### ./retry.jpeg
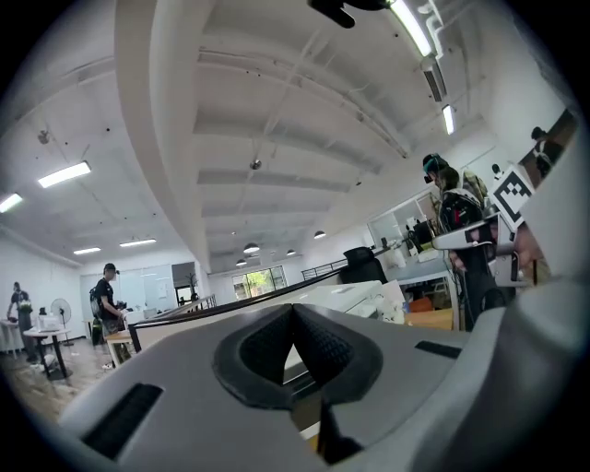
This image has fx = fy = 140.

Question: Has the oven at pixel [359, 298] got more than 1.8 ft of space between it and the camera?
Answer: Nope

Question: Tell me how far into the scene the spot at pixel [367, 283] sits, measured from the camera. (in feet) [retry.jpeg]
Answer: 1.0 ft from the camera.

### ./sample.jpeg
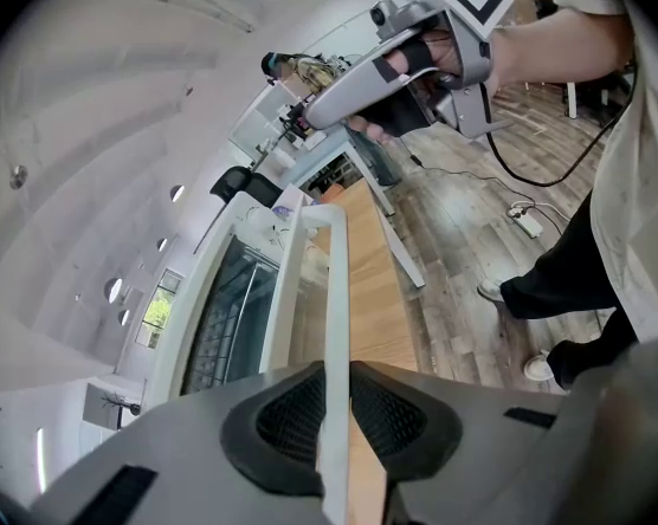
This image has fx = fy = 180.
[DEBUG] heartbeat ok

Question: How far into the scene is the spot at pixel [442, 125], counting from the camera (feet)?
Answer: I'd estimate 5.6 ft.

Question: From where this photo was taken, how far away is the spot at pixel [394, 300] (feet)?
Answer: That's 1.0 ft.

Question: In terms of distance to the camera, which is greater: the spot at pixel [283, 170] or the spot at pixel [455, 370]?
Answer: The spot at pixel [283, 170] is more distant.

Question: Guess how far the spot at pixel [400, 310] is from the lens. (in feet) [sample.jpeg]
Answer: Around 0.9 ft.

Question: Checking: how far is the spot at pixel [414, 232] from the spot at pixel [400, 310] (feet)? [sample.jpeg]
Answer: They're about 3.8 ft apart.

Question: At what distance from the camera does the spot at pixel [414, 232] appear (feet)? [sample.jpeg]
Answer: It's 4.1 ft away.

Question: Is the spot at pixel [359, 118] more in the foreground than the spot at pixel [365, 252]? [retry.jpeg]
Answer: Nope

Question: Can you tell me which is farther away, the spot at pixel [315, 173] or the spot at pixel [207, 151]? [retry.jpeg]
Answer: Probably the spot at pixel [315, 173].

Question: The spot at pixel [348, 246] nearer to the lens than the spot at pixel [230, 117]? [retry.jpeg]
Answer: Nope

